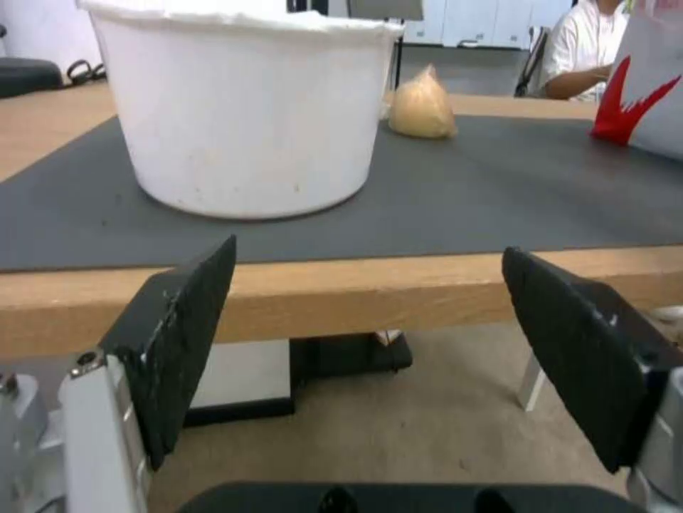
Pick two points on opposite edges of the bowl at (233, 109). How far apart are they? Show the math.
Real span ~ 18.1 cm
Edges: (117, 109), (379, 109)
Span in the image = 379 - 117 = 262 px
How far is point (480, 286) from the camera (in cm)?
22.0
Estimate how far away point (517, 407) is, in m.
1.195
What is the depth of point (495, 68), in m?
3.113
